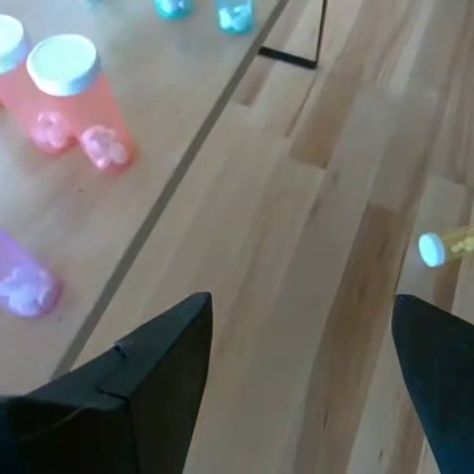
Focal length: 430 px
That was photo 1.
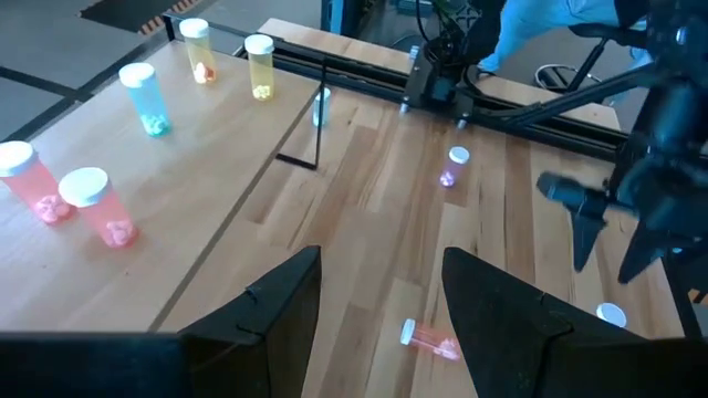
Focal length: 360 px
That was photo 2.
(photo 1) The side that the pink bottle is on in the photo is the left.
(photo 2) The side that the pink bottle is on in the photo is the left.
